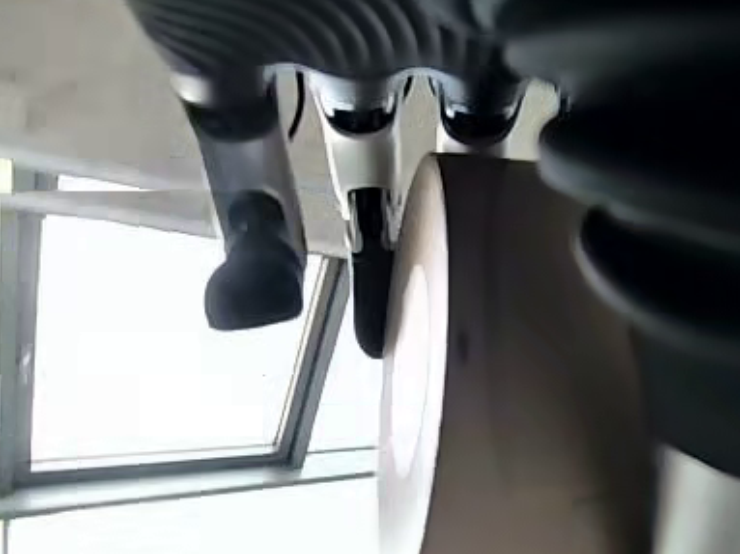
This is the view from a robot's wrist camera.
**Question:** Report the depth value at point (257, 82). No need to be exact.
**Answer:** The depth is 0.11 meters.

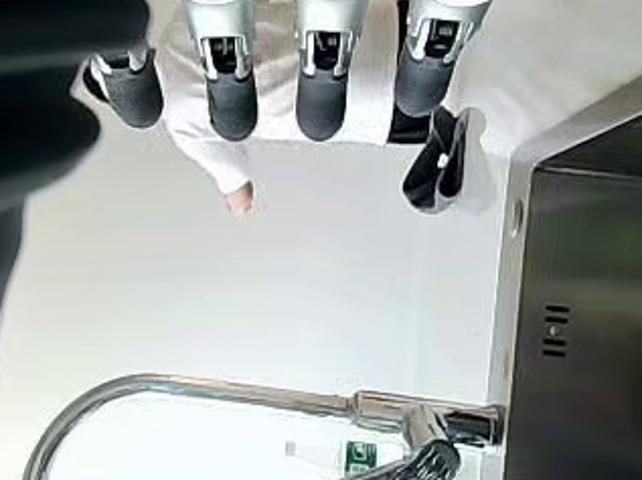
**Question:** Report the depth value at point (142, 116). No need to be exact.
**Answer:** The depth is 0.22 meters.

